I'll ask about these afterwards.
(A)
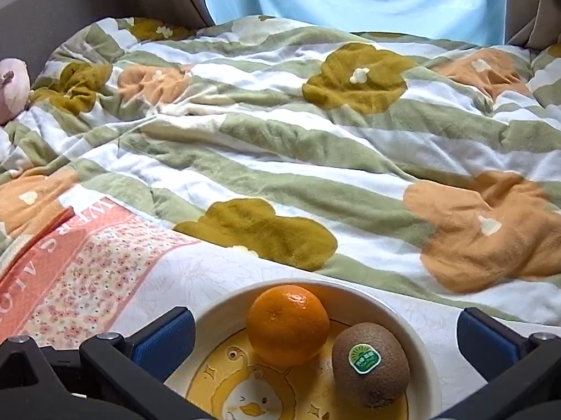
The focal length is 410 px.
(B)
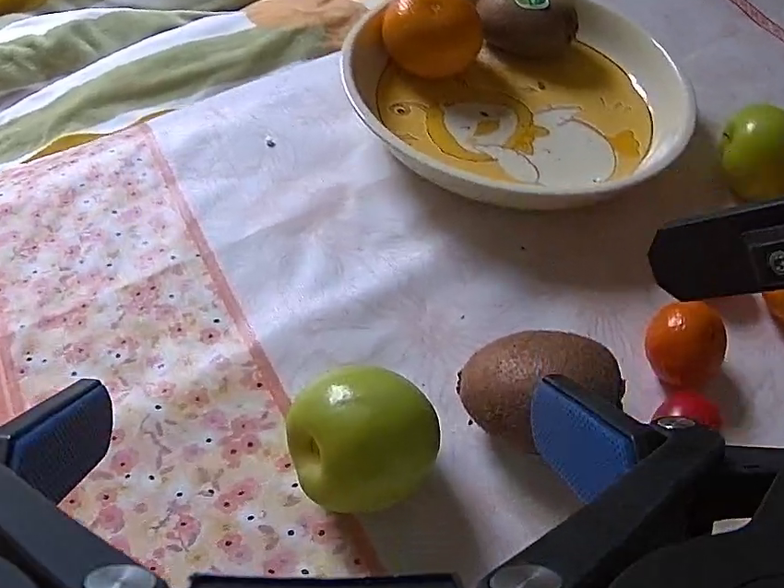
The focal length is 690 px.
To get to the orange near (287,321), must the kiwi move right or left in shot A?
Left.
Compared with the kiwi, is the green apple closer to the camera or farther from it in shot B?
Closer.
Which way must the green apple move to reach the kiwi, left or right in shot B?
Right.
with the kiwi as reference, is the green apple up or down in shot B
Down.
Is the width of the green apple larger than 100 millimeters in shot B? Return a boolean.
False
